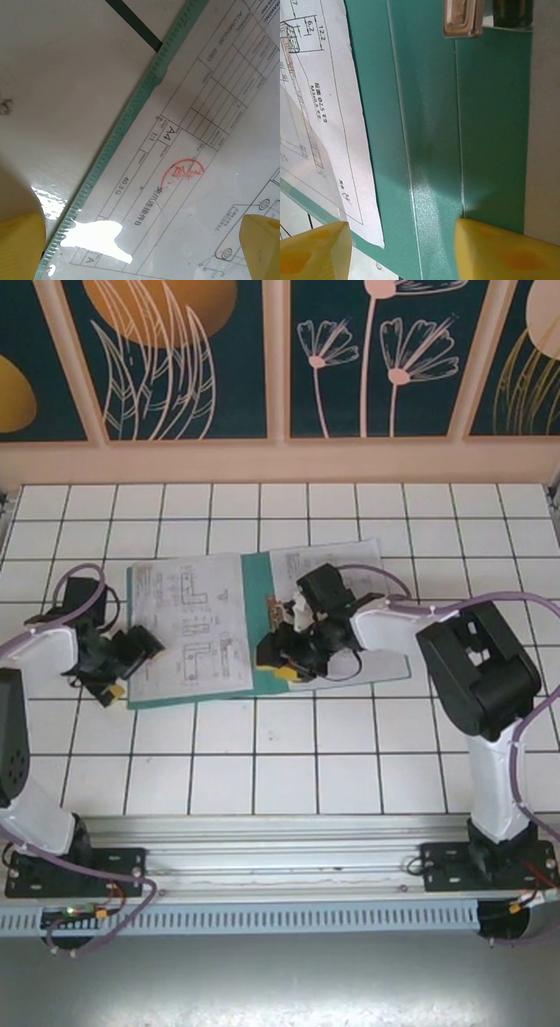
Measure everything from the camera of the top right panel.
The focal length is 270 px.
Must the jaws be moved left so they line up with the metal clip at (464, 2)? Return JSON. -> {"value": false}
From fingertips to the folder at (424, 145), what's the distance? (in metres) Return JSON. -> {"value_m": 0.032}
